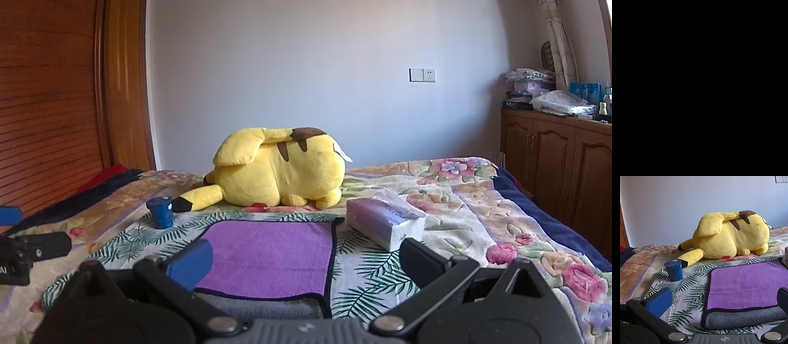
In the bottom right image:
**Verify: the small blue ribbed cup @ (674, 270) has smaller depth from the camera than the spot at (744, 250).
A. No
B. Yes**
B

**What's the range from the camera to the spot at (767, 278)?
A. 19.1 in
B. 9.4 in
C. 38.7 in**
A

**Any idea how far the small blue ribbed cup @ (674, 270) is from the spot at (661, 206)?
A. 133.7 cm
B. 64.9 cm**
A

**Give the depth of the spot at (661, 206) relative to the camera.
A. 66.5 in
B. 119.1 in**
A

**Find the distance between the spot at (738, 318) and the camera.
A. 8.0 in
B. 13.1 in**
B

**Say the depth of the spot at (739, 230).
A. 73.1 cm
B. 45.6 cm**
A

